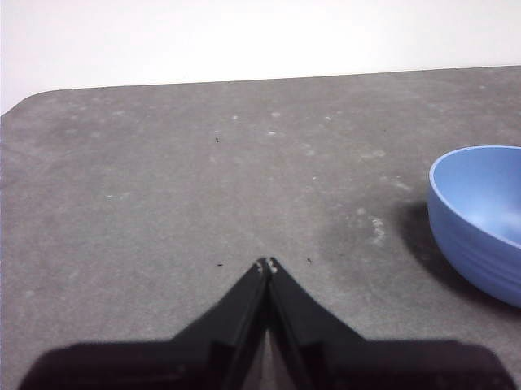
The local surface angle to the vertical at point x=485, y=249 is 12 deg.
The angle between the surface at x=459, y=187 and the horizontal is 69 deg.
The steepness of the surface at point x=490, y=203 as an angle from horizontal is 56 deg.
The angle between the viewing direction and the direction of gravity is 57 deg.
